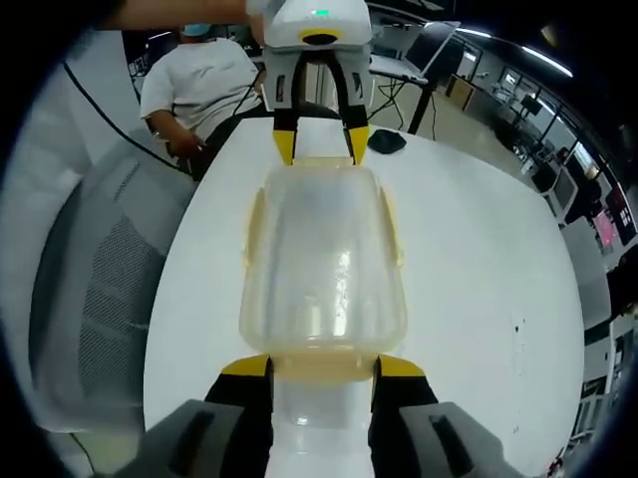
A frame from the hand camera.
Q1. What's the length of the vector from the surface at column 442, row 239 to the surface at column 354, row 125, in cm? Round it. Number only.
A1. 23

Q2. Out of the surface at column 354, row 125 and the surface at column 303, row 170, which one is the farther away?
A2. surface at column 303, row 170

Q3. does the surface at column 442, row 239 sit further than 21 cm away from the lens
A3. yep

